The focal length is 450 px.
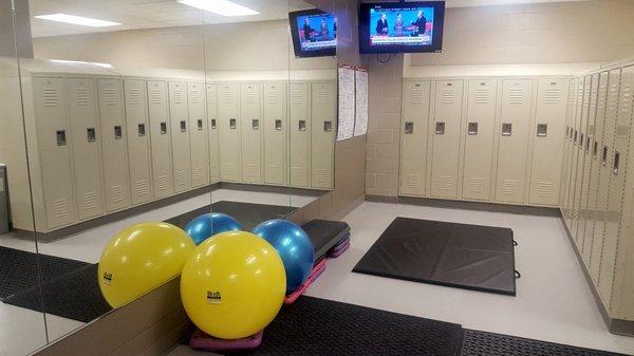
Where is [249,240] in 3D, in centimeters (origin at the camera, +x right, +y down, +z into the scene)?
(-37, 34, 248)

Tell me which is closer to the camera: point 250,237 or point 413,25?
point 250,237

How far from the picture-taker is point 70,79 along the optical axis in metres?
2.30

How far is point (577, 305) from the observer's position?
3174mm

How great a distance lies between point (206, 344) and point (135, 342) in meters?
0.37

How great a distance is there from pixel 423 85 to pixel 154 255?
4372 millimetres

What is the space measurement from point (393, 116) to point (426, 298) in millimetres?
3220

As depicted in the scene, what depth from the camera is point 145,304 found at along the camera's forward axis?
2.43 m

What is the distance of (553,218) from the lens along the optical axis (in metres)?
5.42

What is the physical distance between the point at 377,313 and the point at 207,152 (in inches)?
73.3

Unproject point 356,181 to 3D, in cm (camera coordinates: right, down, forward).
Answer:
(52, 4, 593)

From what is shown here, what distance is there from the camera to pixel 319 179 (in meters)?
5.14

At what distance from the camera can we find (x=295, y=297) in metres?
3.07

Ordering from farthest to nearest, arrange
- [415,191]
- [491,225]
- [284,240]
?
[415,191], [491,225], [284,240]

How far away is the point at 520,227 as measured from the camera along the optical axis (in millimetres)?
5023

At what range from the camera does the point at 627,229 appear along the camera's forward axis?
2.64 meters

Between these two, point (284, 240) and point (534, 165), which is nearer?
point (284, 240)

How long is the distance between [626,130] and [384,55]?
358 centimetres

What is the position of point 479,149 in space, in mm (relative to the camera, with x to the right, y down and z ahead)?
(2046, -360, 5664)

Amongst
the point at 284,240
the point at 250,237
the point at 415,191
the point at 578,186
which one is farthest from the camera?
the point at 415,191

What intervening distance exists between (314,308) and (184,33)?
2176 mm

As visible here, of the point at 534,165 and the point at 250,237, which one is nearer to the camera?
the point at 250,237

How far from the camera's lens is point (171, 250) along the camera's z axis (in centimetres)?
250
